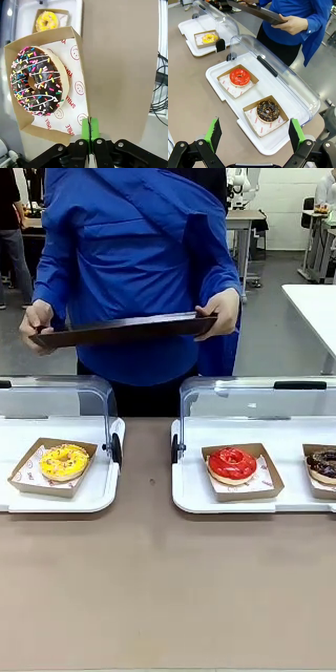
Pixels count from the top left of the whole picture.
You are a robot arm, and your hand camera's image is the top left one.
<question>Find how much deeper the point at column 109, row 101 is than the point at column 7, row 37 in this image. Give it in inches.</question>
<answer>5.5</answer>
<question>Of the two, the point at column 4, row 115 and the point at column 19, row 93, which is closest to the camera?</question>
<answer>point at column 19, row 93</answer>
<question>Seen from the camera, which is farther off, the point at column 39, row 107 or the point at column 111, row 70?</question>
<answer>point at column 111, row 70</answer>
<question>How far is the point at column 98, row 51 from me, looking through this camera? Give it in inches.</question>
<answer>17.3</answer>
<question>The point at column 39, row 107 from the point at column 109, row 101, distance? Give it in inches.</question>
<answer>13.1</answer>
<question>Find the distance between the point at column 19, row 93 and the point at column 7, row 37. Give it in inches.</question>
<answer>9.5</answer>
<question>Compute the norm of the vector from the point at column 98, row 51 to the point at column 111, row 70. Give it in inches.</question>
<answer>3.0</answer>
